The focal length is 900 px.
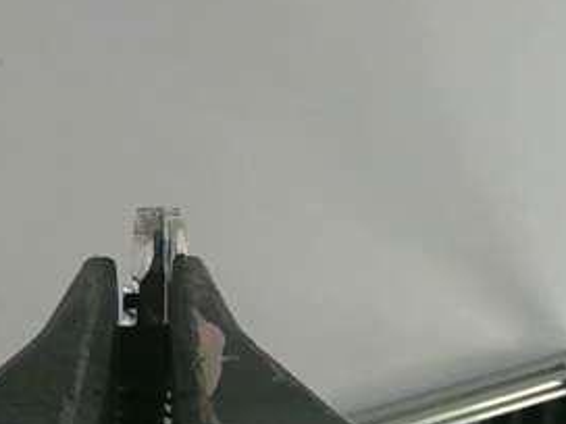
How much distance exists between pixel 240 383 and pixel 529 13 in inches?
28.12

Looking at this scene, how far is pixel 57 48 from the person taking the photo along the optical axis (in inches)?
23.87

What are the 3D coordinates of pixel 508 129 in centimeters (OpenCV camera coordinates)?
(19.4, -7.4, 82.3)

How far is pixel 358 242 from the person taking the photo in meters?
0.836

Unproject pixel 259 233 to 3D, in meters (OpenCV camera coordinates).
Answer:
(-0.023, 0.018, 0.782)

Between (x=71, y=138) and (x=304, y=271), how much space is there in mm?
271

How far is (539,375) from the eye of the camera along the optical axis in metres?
1.067

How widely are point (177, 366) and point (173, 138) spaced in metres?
0.602

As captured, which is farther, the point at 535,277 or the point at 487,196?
the point at 535,277

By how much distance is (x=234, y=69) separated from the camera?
0.674m

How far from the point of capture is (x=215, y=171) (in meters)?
0.724

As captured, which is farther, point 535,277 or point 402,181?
point 535,277

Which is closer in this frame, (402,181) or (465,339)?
(402,181)

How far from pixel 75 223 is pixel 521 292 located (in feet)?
1.613

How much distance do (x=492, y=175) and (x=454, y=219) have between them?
0.053 metres

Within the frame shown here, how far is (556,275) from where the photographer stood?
3.201 feet

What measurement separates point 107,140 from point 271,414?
602mm

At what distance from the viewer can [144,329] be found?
11.0 centimetres

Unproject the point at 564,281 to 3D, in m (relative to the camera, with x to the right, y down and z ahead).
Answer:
(0.286, 0.070, 0.987)

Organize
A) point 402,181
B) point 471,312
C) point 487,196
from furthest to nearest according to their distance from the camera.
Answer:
point 471,312 > point 487,196 > point 402,181

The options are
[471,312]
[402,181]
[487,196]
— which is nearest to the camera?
[402,181]

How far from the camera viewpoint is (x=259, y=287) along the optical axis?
0.822 metres

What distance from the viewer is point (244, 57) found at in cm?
67.1
